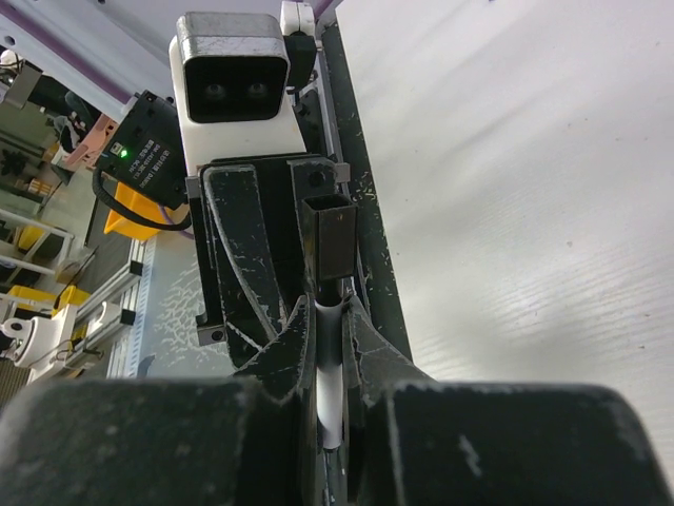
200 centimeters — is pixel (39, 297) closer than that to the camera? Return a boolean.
False
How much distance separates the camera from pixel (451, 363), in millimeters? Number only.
333
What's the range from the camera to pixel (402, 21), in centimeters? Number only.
54.5
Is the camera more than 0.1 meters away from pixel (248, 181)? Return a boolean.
True
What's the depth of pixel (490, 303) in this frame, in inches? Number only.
12.9
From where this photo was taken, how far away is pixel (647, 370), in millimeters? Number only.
248
